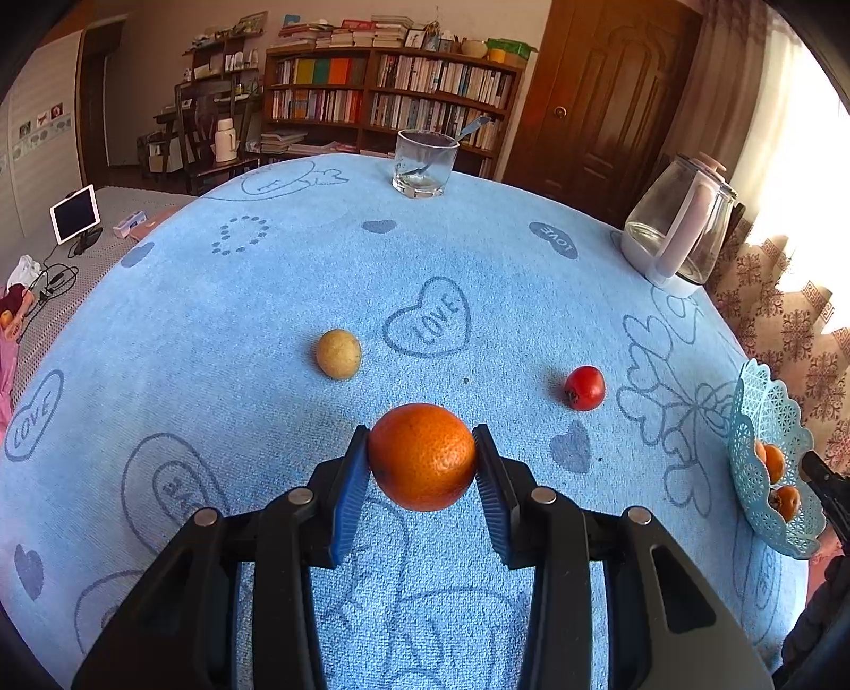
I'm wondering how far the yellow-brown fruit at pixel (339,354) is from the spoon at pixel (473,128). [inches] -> 11.4 inches.
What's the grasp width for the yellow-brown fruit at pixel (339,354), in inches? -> 1.1 inches.
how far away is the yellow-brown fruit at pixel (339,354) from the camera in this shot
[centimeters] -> 16.9 centimeters.
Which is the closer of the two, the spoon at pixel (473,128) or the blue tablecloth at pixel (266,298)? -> The blue tablecloth.
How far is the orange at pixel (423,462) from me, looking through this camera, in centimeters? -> 9.6 centimeters.
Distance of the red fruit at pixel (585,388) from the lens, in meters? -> 0.185 meters.
